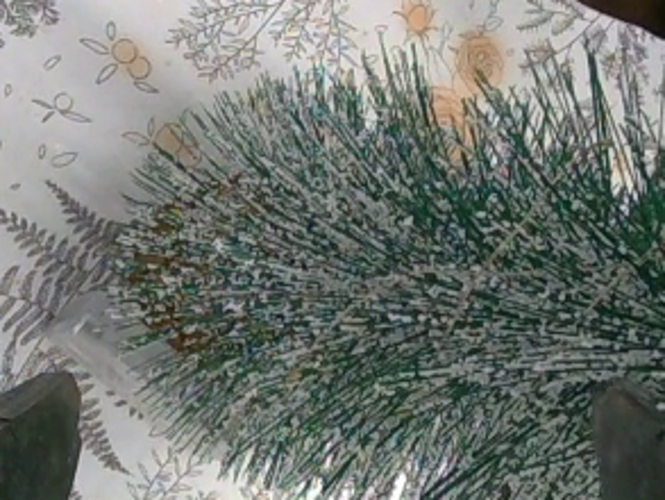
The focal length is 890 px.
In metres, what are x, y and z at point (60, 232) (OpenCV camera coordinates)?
(-0.099, -0.006, 0.322)

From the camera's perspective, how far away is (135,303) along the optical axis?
33.2 centimetres

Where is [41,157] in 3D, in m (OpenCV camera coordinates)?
(-0.105, -0.033, 0.322)

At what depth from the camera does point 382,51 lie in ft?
1.291

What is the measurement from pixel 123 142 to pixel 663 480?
0.862 feet

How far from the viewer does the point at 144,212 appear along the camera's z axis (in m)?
0.337

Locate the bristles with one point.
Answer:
[520,276]

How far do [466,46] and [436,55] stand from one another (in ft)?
0.059

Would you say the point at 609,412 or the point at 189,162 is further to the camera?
the point at 189,162

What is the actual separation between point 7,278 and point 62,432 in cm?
18.8

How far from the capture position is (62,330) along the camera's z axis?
1.047 ft

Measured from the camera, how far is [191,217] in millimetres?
322

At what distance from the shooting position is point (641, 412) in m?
0.124

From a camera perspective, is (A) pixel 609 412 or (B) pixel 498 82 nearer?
(A) pixel 609 412

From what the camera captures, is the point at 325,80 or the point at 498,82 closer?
the point at 325,80

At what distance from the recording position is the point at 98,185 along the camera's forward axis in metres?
0.330

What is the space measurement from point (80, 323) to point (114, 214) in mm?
42

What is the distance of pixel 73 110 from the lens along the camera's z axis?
0.329 meters
